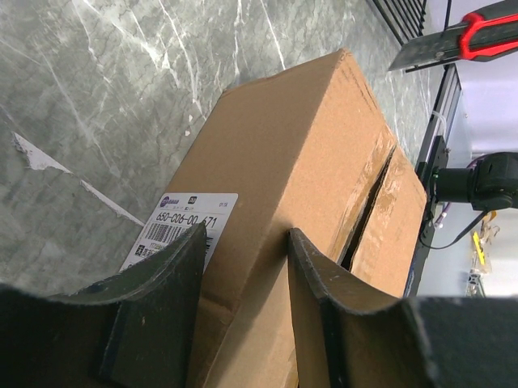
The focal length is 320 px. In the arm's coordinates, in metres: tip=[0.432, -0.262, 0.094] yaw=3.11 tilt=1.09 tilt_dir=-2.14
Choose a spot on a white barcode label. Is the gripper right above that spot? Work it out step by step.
White barcode label: pixel (180, 210)
Where the gripper would land: (245, 233)
Gap right in the picture ≈ -0.003 m
Gap up in the picture ≈ 0.008 m
Picture right, in the arm's axes = (cos(yaw), sin(yaw)) = (cos(3.11), sin(3.11)) = (-1.000, 0.032)
Picture up, in the arm's axes = (-sin(yaw), cos(yaw)) = (-0.032, -1.000)
Move = gap right × picture right + gap up × picture up = -0.003 × (-1.000, 0.032) + 0.008 × (-0.032, -1.000) = (0.003, -0.008) m
Target = tip + move = (0.432, -0.262) + (0.003, -0.008) = (0.435, -0.270) m
Length of the move = √(0.003² + (-0.008)²) = 0.009 m
Lined up (within 0.02 m)? 0.009 < 0.02, so yes
